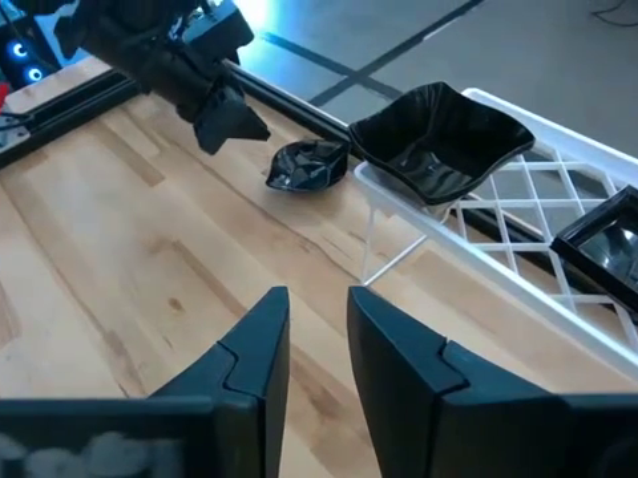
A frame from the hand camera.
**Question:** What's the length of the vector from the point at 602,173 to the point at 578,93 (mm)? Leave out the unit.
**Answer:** 1987

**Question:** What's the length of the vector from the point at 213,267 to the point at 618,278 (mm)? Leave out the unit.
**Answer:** 342

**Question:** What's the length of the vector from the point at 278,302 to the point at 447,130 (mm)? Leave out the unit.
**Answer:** 264

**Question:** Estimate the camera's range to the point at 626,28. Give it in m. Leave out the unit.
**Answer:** 2.237

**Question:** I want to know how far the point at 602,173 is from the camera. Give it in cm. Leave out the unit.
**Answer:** 30.4

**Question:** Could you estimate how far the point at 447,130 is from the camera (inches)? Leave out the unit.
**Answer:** 12.6

